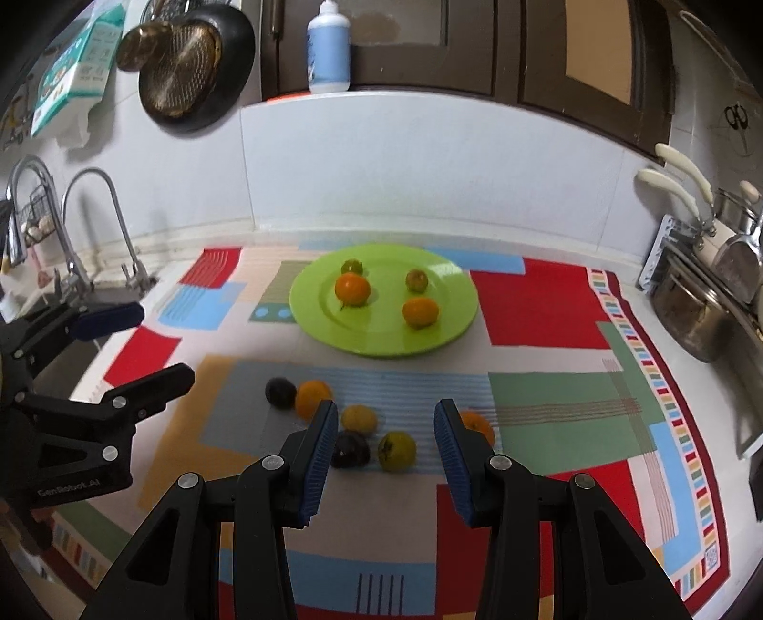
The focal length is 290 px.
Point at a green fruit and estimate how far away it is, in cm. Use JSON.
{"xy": [396, 450], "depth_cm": 18.5}
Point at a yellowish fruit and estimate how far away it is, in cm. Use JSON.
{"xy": [358, 418], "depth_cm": 20.7}
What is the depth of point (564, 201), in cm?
36.1
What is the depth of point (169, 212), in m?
0.401
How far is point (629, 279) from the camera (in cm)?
41.1
